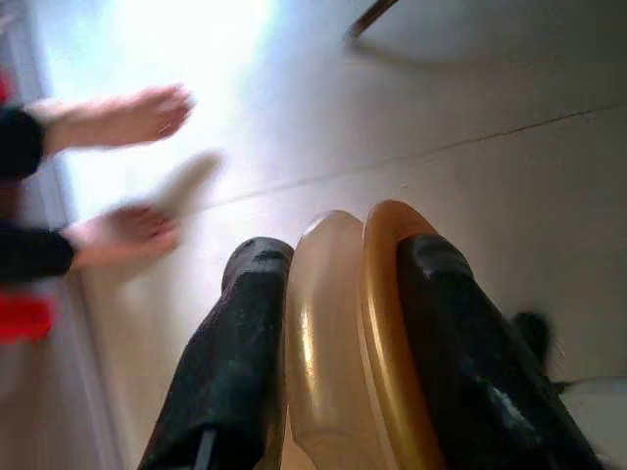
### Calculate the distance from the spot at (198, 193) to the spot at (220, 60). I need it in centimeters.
About 23.5 cm, straight-line.

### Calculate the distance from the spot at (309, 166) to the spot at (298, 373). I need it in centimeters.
About 60.4 cm, straight-line.

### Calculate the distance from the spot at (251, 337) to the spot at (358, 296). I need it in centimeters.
About 2.2 cm, straight-line.

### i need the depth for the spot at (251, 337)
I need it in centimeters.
I'd estimate 6.2 cm.

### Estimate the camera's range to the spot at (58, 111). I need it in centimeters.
Close to 49.4 cm.

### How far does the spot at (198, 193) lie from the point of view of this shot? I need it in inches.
It's roughly 26.3 in from the lens.

